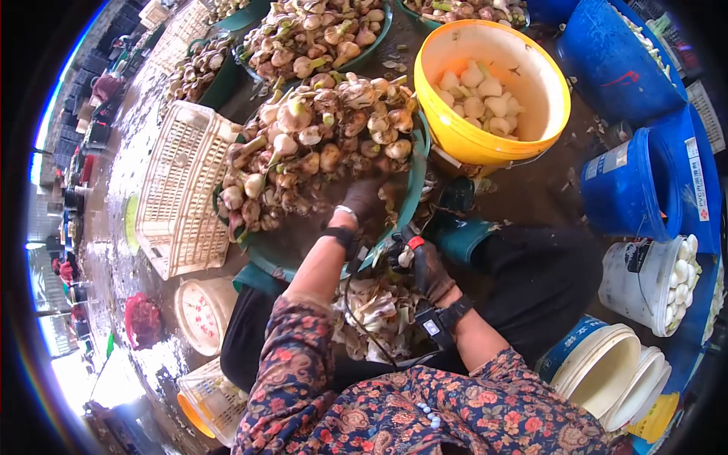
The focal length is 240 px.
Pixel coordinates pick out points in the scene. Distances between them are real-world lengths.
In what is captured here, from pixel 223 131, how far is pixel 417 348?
853mm

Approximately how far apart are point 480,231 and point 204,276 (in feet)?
3.435

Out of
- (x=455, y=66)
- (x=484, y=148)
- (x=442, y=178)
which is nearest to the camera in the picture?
(x=484, y=148)

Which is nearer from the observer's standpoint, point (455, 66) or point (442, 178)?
point (455, 66)

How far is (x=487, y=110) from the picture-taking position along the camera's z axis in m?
0.501

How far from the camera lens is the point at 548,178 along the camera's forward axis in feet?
1.879

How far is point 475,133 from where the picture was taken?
31.7 cm

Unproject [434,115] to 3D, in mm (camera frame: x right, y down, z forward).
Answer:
(89, -202, 368)

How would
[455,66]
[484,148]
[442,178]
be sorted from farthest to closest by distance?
[442,178] → [455,66] → [484,148]

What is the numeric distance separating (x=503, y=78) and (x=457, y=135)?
0.314 metres

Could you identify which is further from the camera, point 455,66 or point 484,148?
point 455,66

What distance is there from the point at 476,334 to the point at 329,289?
0.244 meters

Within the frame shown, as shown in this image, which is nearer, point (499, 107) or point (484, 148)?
point (484, 148)

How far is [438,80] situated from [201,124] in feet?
2.918

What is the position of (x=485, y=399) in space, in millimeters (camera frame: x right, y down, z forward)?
(104, 173, 176)

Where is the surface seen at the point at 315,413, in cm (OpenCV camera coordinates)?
(-6.8, 18.3, 17.3)

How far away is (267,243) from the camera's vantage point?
57.3 cm

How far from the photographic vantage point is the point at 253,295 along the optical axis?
1.512 feet

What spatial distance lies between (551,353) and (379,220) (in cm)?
57.2

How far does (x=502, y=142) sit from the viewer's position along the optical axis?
0.312 m

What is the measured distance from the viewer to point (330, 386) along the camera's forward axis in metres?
0.253

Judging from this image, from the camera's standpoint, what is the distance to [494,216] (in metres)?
0.637

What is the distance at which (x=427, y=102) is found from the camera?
357 mm
